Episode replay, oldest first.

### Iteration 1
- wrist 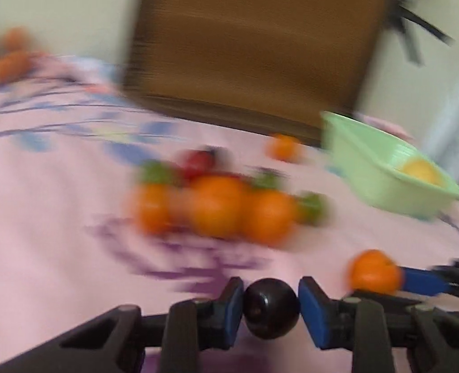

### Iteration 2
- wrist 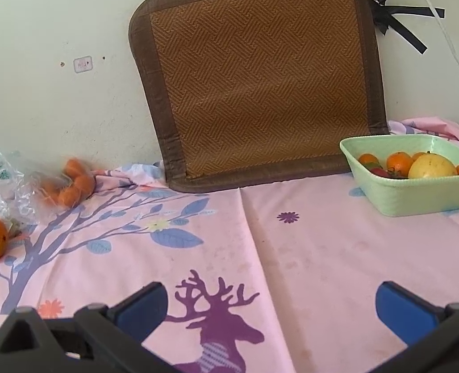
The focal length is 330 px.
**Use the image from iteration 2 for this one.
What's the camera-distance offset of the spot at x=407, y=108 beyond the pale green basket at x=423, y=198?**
Approx. 234 millimeters

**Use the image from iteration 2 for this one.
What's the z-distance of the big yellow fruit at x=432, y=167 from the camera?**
Approx. 332 millimeters

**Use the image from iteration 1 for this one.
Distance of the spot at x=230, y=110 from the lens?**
Approx. 442 millimeters

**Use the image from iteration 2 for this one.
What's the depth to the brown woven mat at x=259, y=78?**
Approx. 515 millimeters

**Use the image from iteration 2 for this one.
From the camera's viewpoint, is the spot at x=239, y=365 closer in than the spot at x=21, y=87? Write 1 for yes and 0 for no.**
1

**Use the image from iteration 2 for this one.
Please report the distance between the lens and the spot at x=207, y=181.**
Approx. 507 millimeters

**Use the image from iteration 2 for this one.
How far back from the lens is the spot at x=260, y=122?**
Approx. 545 millimeters

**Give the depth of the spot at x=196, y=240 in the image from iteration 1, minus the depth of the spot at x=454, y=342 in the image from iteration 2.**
152 millimeters

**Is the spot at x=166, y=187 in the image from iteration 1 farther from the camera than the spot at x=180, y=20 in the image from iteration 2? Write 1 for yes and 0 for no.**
0

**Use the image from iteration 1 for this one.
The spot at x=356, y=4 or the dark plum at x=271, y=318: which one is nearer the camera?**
The dark plum at x=271, y=318

